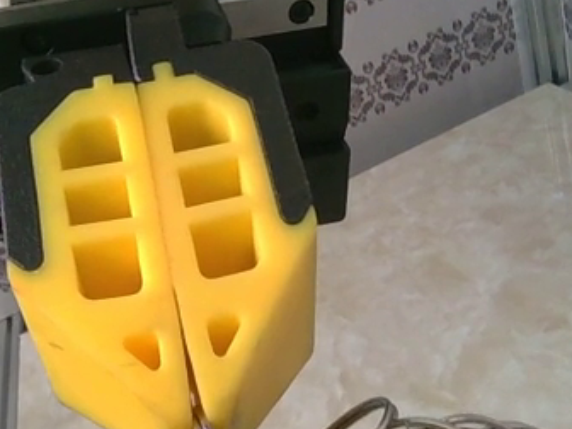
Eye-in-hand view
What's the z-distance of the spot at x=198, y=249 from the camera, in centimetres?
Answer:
Approx. 10.9 cm.
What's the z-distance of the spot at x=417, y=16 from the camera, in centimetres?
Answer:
Approx. 81.6 cm.
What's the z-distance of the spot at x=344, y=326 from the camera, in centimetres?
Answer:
Approx. 61.5 cm.
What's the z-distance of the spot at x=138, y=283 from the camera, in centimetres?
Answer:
Approx. 11.0 cm.
